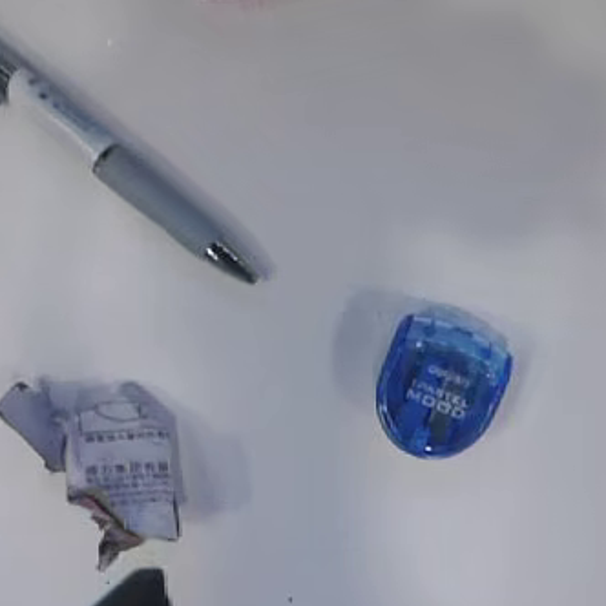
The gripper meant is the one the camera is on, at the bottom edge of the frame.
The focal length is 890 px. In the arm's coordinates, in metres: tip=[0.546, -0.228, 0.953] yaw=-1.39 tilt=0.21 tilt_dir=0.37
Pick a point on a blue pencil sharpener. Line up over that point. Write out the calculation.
Blue pencil sharpener: at (444, 378)
Spot straight below the gripper: (406, 380)
Error right in the image ~ 0.011 m
Error up in the image ~ 0.001 m
Image right, in the arm's axes = (cos(yaw), sin(yaw)) = (cos(-1.39), sin(-1.39)) = (0.180, -0.984)
Image up, in the arm's axes = (-sin(yaw), cos(yaw)) = (0.984, 0.180)
Move = error right * image right + error up * image up = 0.011 * (0.180, -0.984) + 0.001 * (0.984, 0.180) = (0.003, -0.011) m
Target = tip + move = (0.546, -0.228) + (0.003, -0.011) = (0.549, -0.239) m
Length of the move = sqrt(0.003**2 + (-0.011)**2) = 0.011 m
Lined up before the move (within 0.02 m)? 0.011 < 0.02, so yes
